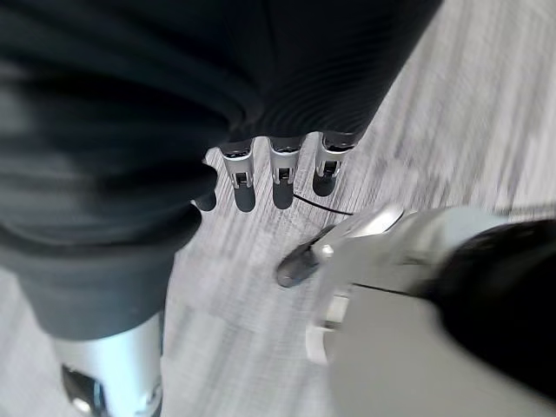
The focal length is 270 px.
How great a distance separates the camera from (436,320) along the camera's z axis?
12.3 centimetres

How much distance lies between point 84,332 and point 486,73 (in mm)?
942

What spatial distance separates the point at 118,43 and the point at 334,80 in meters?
0.050

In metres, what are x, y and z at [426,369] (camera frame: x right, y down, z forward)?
(0.069, 0.063, 0.117)

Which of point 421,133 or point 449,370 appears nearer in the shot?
point 449,370

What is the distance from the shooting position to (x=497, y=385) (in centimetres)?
9.3

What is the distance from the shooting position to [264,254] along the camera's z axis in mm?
625

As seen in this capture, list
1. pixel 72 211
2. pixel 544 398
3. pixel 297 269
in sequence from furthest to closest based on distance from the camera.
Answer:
pixel 297 269, pixel 544 398, pixel 72 211

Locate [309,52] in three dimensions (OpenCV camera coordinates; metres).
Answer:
(0.010, -0.038, 0.062)

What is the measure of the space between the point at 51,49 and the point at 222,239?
59.2 centimetres

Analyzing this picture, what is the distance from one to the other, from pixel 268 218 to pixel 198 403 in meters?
0.447

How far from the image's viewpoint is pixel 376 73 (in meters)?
0.074

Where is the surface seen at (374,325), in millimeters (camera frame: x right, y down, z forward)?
(62, 58, 155)

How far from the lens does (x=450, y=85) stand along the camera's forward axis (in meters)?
0.672

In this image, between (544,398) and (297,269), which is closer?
(544,398)

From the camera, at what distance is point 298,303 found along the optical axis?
0.625 metres

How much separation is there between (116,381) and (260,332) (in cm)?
59.0

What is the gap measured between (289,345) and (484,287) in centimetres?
57.3

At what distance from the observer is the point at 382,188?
0.651 metres

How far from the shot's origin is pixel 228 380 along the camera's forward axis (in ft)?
2.042

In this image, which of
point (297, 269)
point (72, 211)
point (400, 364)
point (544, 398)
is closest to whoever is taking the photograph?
point (72, 211)

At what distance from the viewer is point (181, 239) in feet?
0.216

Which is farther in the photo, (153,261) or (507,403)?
(507,403)
